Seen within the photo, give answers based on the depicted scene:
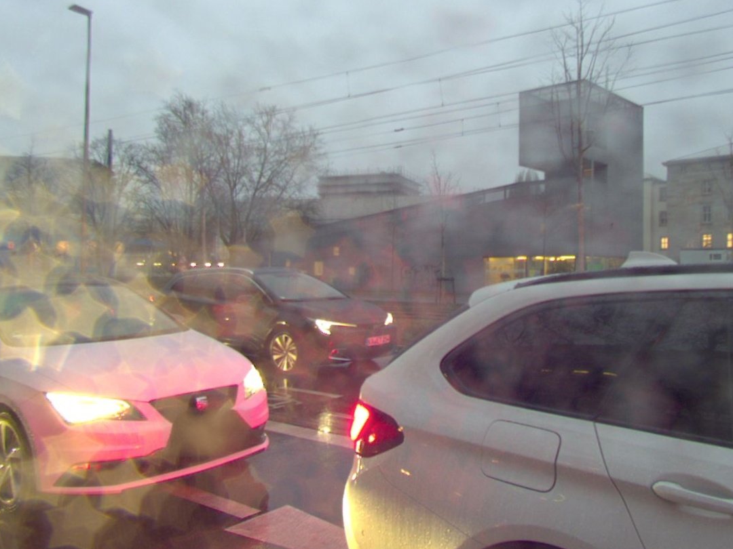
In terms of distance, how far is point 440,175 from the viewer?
85.0 ft

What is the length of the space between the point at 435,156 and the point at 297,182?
55.3 m

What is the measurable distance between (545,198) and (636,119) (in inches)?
420

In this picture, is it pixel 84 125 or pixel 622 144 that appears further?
pixel 622 144

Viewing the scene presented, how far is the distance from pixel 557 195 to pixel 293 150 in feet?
141

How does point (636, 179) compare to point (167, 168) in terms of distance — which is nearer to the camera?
point (636, 179)

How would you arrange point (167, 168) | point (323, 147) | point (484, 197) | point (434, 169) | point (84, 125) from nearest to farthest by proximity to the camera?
point (84, 125) → point (434, 169) → point (484, 197) → point (167, 168) → point (323, 147)

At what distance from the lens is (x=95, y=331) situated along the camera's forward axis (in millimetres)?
6111

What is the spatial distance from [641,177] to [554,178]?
6.85 meters

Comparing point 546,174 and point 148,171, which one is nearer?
point 546,174

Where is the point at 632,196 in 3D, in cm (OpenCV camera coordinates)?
(1874, -538, 4701)

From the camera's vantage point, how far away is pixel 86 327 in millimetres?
6049

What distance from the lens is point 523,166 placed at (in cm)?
4467

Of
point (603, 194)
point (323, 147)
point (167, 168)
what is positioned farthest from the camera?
point (323, 147)

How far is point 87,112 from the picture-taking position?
19.7 m

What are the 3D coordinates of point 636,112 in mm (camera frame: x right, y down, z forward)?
(19305, -11250, 47578)

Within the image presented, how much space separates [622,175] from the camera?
4597cm

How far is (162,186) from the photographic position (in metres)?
66.2

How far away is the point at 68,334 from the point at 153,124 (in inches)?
2997

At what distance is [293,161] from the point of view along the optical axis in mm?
76267

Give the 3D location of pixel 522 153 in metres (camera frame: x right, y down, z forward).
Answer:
(10.46, -7.86, 44.67)

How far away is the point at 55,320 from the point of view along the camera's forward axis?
6072mm

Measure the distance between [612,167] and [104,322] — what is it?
43.5m
